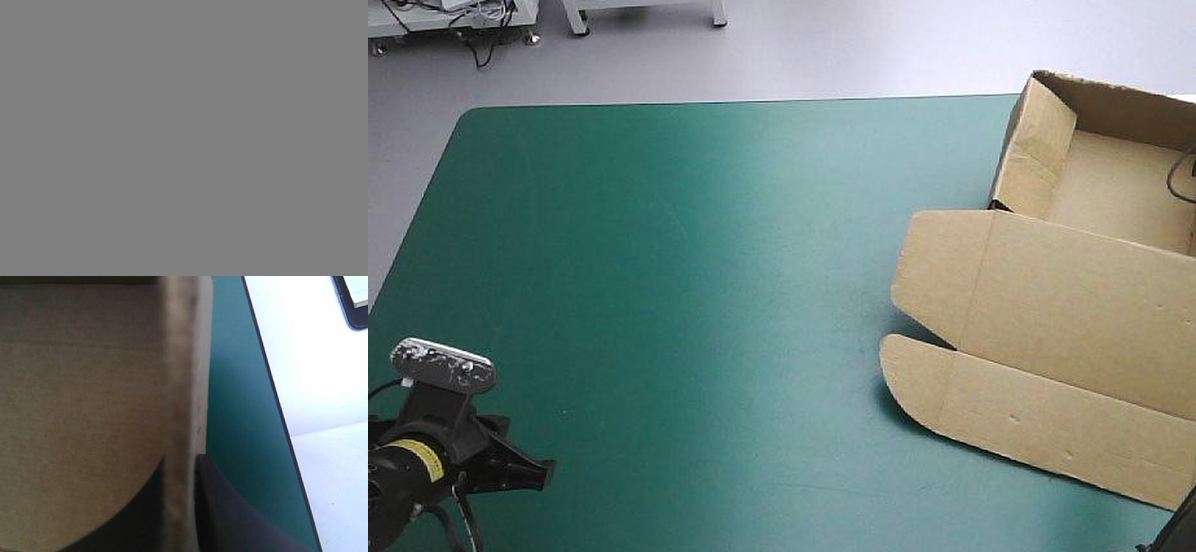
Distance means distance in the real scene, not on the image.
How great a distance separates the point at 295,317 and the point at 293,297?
2.1 centimetres

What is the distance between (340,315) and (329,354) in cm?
4.1

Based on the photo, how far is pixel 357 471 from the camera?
0.274 metres

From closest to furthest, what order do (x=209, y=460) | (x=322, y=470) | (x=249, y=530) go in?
(x=249, y=530) → (x=209, y=460) → (x=322, y=470)

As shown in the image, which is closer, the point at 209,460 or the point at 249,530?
the point at 249,530

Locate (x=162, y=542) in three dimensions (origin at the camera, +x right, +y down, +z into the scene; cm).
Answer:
(-0.5, 3.1, 6.3)

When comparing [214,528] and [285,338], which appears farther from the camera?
[285,338]

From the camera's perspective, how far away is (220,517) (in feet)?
0.245

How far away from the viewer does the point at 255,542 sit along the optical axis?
63 mm

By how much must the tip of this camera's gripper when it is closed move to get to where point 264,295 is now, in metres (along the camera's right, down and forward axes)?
(0.083, -0.141, 0.174)

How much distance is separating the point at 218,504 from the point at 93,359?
0.100 meters

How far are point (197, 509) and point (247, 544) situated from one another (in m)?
0.047

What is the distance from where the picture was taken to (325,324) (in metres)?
0.289

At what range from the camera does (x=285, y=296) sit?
0.294 m

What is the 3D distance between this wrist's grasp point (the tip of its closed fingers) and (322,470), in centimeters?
21.0

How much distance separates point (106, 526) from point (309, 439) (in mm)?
258

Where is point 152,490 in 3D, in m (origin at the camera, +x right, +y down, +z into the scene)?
(-0.010, 0.028, 0.088)

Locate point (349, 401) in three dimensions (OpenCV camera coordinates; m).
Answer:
(0.163, 0.001, 0.282)

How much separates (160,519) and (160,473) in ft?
0.087

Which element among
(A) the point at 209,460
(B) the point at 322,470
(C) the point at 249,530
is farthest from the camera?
(B) the point at 322,470

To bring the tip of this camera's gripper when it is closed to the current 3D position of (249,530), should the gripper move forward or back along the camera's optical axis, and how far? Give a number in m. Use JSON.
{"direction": "back", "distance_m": 0.054}

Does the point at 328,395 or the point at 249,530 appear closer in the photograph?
the point at 249,530

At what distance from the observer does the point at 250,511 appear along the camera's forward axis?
0.079 metres

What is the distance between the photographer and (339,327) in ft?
0.943

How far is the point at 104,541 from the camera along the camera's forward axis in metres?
0.062

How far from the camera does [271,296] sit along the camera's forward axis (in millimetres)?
295
